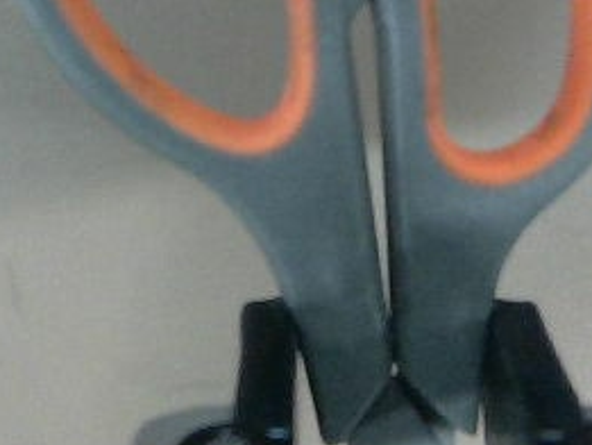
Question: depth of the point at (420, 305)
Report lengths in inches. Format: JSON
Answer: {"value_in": 5.8}

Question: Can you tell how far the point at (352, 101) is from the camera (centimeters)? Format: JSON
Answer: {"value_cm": 13.9}

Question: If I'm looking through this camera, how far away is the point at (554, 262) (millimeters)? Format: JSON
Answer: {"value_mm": 255}

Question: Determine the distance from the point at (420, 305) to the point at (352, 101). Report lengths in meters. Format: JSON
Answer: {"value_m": 0.030}

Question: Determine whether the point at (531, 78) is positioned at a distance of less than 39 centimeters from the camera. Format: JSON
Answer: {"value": true}

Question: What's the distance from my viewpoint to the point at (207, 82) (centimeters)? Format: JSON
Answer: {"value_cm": 24.3}

